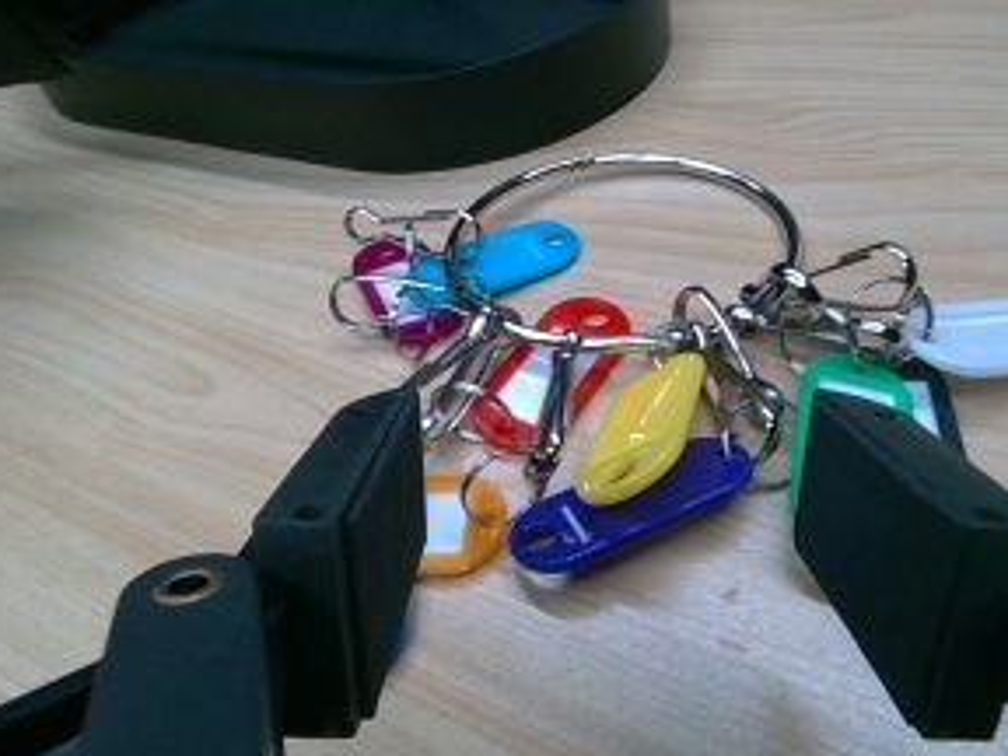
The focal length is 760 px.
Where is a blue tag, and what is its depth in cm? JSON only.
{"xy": [572, 533], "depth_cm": 13.6}
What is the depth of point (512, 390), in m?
0.166
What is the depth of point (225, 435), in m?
0.177
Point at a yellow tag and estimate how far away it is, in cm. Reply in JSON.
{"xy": [649, 421], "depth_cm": 14.0}
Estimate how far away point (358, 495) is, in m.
0.075
